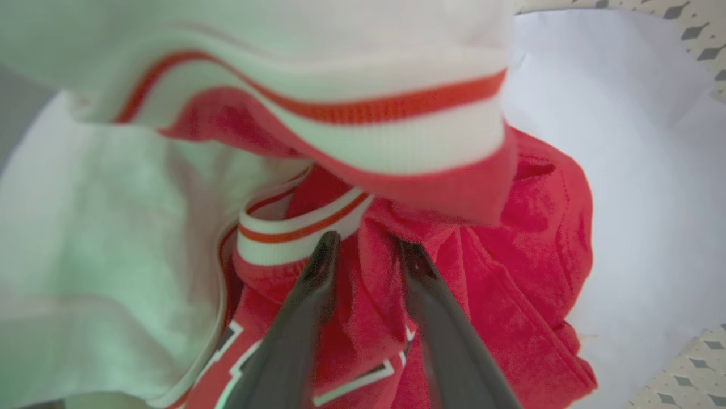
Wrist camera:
How far into the scene is the point at (657,75), counting from the camera?
Answer: It's 13.3 cm away.
please estimate depth for the point at (616,183)
Answer: 16.1 cm from the camera.
Calculate the distance from the point at (616,183) to the point at (610,112).
Answer: 4.2 cm
Find the real distance, not the image one, between the point at (604,116) and the point at (582,76).
Answer: It's about 2.7 cm.
Who's farther from the camera here, the point at (644,33) or the point at (634,122)?
Answer: Probably the point at (634,122).
What's the depth of the point at (610,112) in this frame?
Answer: The depth is 15.5 cm.
What depth would a depth sensor at the camera report for the point at (604,116)?
Answer: That's 15.7 cm.
